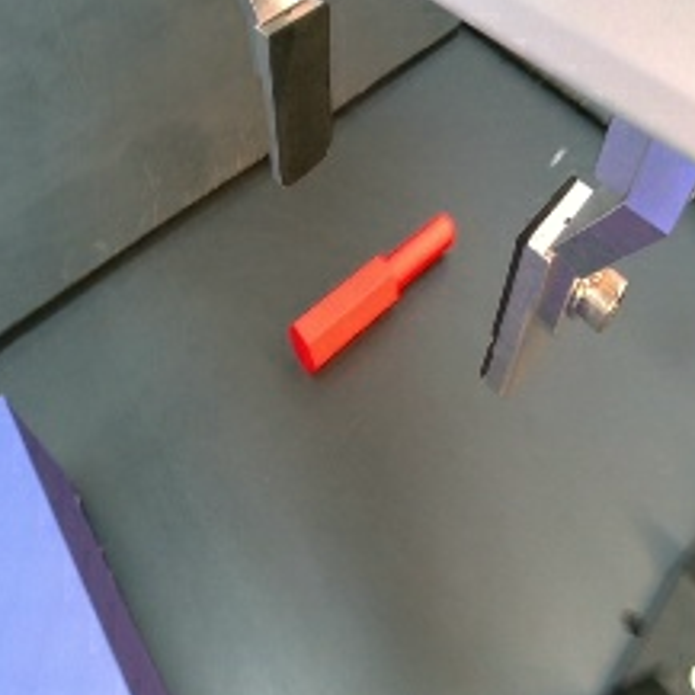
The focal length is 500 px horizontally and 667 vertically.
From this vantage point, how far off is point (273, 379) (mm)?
251
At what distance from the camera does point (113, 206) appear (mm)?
275
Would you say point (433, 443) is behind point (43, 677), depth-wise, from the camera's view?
yes
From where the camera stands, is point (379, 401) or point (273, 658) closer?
point (273, 658)
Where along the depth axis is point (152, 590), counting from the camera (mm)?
206
